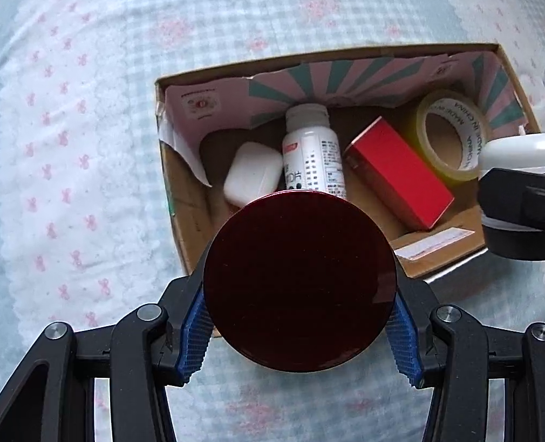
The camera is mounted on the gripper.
Is the open cardboard box at (191,238) farther from the camera than the red rectangular carton at (400,172), or is it the other way around? Reply in plain English. Answer: Farther: the red rectangular carton
Work out how far the glossy dark red lid at (298,280) is from the camera's viewpoint. Reply in plain English. Answer: I'd estimate 0.083 metres.
Distance of the small white rounded case at (250,172) from the lens? Reply in plain English. Answer: Roughly 0.270 metres.
Tell me how far into the scene the surface at (243,153) sits, measured from the camera. Reply in plain English. Answer: The surface at (243,153) sits about 0.273 metres away.
Estimate depth: the surface at (353,107). Reply in plain English. Answer: Somewhere near 0.297 metres.
